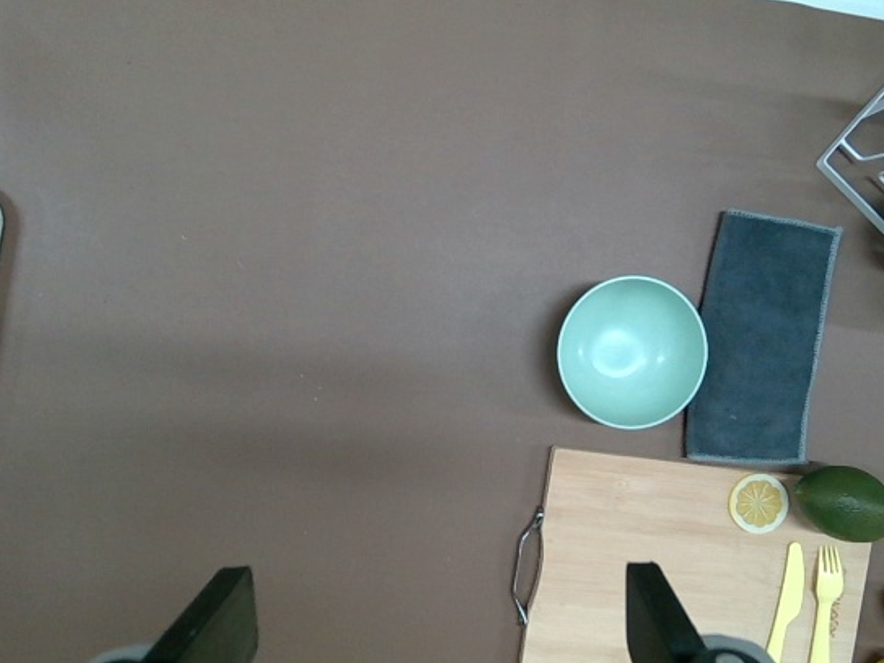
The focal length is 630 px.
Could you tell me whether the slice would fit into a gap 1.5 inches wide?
No
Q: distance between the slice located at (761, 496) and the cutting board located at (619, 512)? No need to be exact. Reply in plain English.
The estimated distance from the cutting board located at (619, 512) to the slice located at (761, 496) is 5 inches.
